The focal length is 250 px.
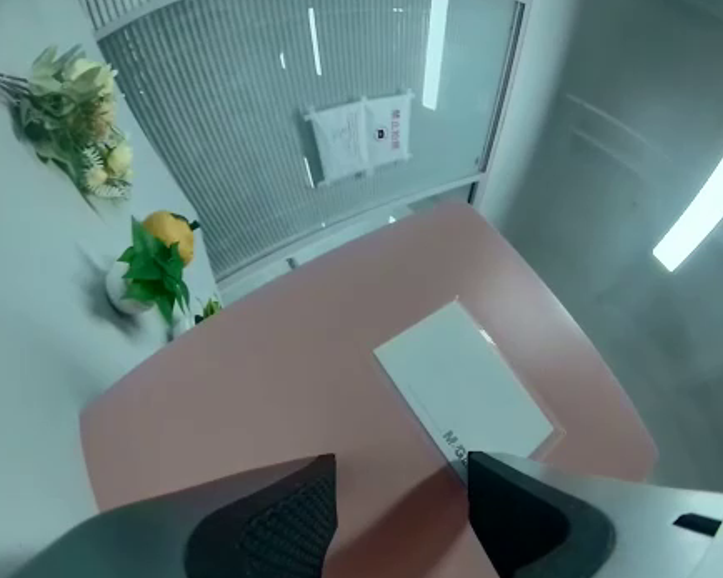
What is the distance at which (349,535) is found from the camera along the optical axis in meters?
0.071

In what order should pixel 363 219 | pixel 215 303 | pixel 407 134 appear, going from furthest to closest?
pixel 363 219, pixel 407 134, pixel 215 303

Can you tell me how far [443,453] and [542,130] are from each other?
2.279 metres

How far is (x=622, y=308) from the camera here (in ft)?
5.277

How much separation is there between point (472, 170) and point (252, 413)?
1.864 metres

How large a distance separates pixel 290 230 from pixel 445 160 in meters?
0.968

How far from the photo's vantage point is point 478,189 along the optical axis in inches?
66.56

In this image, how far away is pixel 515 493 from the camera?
0.156ft

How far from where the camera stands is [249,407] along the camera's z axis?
9.9 centimetres

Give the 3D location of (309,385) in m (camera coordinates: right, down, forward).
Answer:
(-0.023, 0.039, 0.100)

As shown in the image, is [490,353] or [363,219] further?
[363,219]

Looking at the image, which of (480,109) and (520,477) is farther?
(480,109)

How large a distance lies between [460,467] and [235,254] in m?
1.326

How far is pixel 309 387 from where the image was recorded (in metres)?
0.099

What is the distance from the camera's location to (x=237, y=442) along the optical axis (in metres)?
0.093

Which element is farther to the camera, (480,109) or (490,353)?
(480,109)

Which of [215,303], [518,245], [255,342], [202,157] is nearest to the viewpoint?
[255,342]

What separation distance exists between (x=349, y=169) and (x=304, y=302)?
3.952 ft

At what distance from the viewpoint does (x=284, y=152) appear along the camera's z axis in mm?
997

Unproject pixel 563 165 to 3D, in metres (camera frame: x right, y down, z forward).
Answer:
(1.581, -1.086, 1.600)

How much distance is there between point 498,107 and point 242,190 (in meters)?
1.456

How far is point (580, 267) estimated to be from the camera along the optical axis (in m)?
1.898

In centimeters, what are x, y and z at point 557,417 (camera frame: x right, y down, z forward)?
(8.5, 5.4, 8.0)
